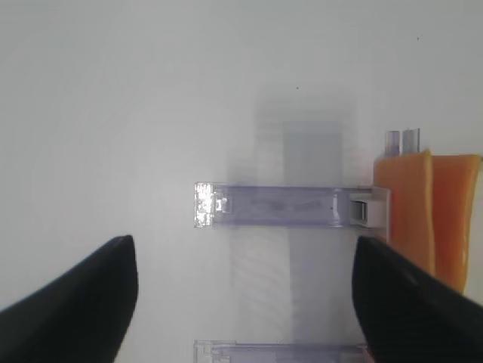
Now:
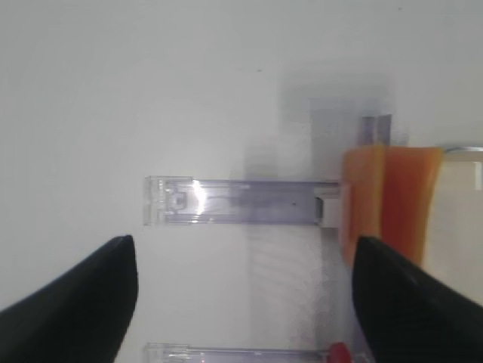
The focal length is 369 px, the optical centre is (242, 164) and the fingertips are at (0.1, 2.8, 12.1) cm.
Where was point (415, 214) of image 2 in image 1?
[462, 213]
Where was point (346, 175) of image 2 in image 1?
[382, 181]
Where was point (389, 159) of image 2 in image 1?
[436, 166]
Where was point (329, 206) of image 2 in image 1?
[373, 209]
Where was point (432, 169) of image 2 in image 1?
[472, 173]
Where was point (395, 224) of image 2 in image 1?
[442, 222]
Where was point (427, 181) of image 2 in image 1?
[469, 185]
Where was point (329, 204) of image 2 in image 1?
[373, 207]
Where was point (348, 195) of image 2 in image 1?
[390, 199]
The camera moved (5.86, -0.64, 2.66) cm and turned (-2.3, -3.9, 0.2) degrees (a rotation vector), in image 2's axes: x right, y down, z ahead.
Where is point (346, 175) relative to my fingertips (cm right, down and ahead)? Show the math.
Match in image 1: (382, 181)
Lens distortion: small
Corrected for the turn = (382, 181) rotated by (2.3, 3.9, -0.2) degrees = (411, 166)
Disparity in x = 411 - 346 = 65 px
Pixels from centre = 411 - 242 = 169 px
Depth = (focal length * move right - pixels from centre * move ahead) / disparity = (369 * 5.86 - 169 * 2.66) / 65 = (2162.34 - 449.54) / 65 = 1712.8 / 65 = 26.4 cm
Right of the camera = (x - centre x) * depth / focal length = (346 - 242) * 26.4 / 369 = 7.4 cm
Down from the camera = (y - centre y) * depth / focal length = (175 - 164) * 26.4 / 369 = 0.8 cm
From the fingertips = (right, down, depth) - fingertips = (7.4, 0.8, 26.4) - (0.1, 2.8, 12.1) = (7.3, -2.0, 14.3) cm
Between the fingers? no
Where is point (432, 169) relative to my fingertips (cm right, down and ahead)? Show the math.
Match in image 1: (472, 173)
Lens distortion: small
Corrected for the turn = (472, 173) rotated by (2.3, 3.9, -0.2) degrees = (508, 157)
Disparity in x = 508 - 432 = 76 px
Pixels from centre = 508 - 242 = 266 px
Depth = (focal length * move right - pixels from centre * move ahead) / disparity = (369 * 5.86 - 266 * 2.66) / 76 = (2162.34 - 707.56) / 76 = 1454.78 / 76 = 19.1 cm
Right of the camera = (x - centre x) * depth / focal length = (432 - 242) * 19.1 / 369 = 9.8 cm
Down from the camera = (y - centre y) * depth / focal length = (169 - 164) * 19.1 / 369 = 0.3 cm
From the fingertips = (right, down, depth) - fingertips = (9.8, 0.3, 19.1) - (0.1, 2.8, 12.1) = (9.7, -2.5, 7.0) cm
Between the fingers? no
